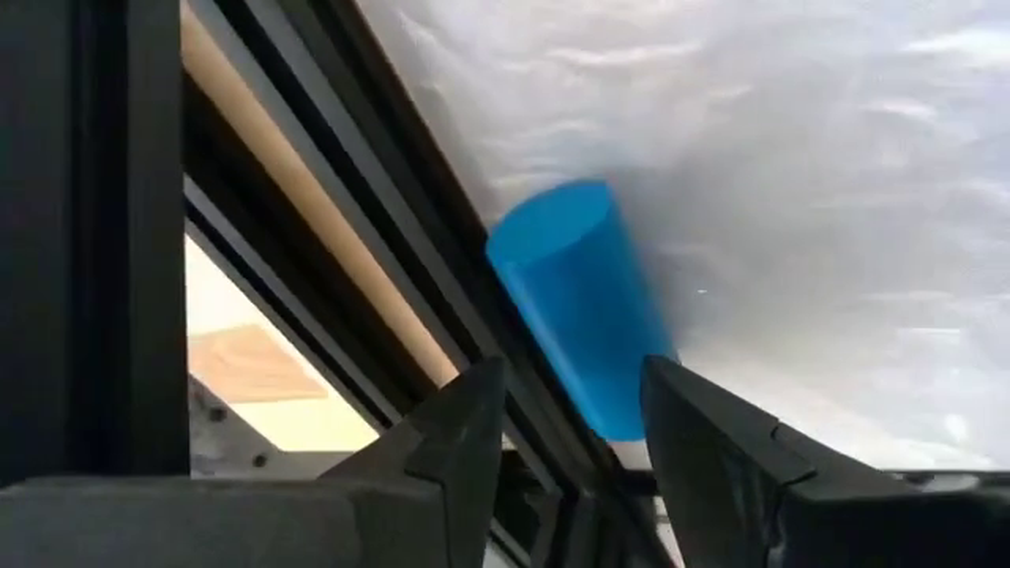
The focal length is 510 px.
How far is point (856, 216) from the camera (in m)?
0.10
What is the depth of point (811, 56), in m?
0.09
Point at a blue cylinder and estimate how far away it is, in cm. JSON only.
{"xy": [576, 300], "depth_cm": 10.1}
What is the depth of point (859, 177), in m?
0.10
